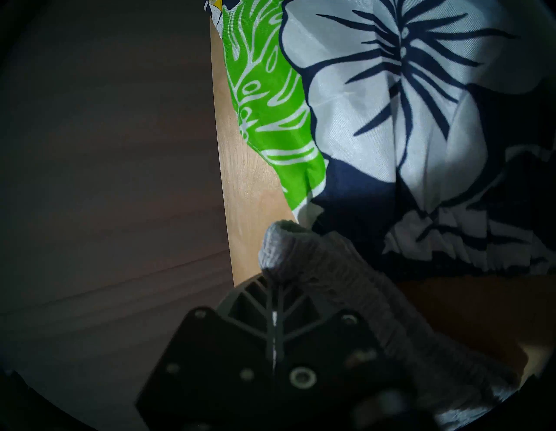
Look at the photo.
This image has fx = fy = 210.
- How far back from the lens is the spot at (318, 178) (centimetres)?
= 9.8
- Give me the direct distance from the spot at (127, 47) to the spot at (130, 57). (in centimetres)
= 3.1
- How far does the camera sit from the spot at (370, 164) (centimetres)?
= 7.5
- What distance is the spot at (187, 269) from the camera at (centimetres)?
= 85.2
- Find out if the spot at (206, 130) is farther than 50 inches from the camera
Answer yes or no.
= No.
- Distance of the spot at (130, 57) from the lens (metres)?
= 0.510
